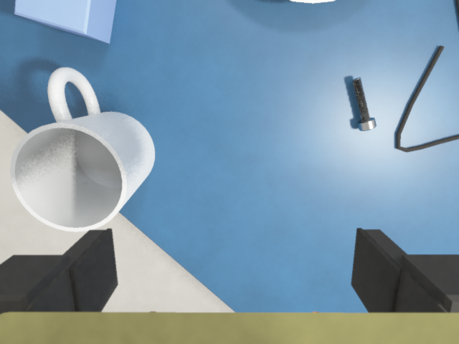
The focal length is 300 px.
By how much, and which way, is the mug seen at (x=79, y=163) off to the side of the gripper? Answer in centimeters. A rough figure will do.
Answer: 15 centimeters left
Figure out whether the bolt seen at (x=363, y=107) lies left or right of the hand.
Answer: right
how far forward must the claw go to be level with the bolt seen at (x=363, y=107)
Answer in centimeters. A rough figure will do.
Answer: 18 centimeters
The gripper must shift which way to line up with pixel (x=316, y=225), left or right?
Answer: right
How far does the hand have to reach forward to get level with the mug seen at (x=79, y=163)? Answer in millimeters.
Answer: 175 millimeters
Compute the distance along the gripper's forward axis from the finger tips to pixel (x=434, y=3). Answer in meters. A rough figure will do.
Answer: 0.19 meters
